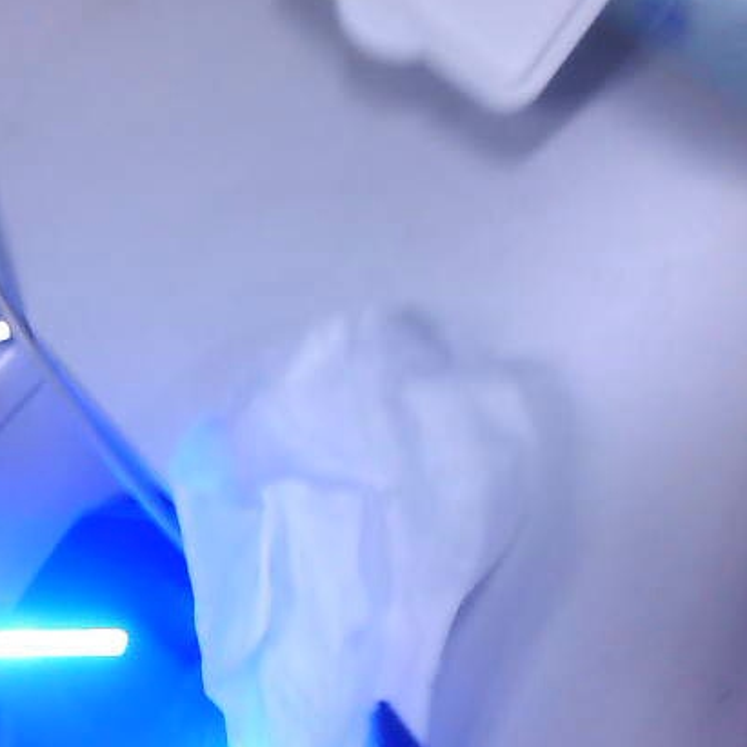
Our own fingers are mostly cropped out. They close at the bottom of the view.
[request] From the tips of the fingers, how far forward along the approach axis is the wipe at (348, 506) (m)? Round it.
[reply] 0.09 m
[request] Would you say the wipe at (348, 506) is left or right of the gripper?
[reply] Right
